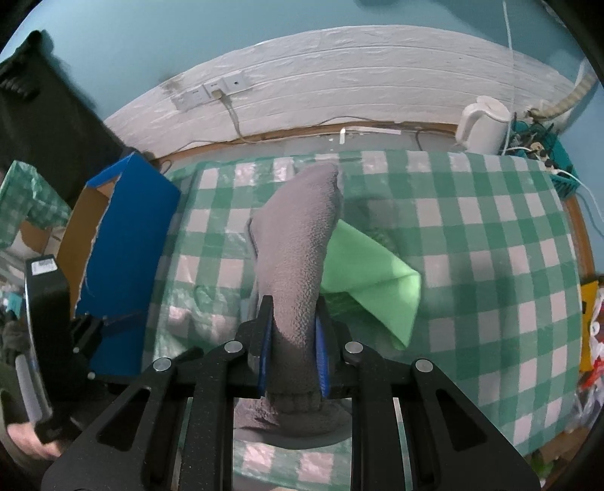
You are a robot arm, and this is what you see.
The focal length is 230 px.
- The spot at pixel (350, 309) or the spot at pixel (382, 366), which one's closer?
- the spot at pixel (382, 366)
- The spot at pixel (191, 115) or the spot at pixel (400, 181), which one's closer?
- the spot at pixel (400, 181)
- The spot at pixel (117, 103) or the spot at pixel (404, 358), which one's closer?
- the spot at pixel (404, 358)
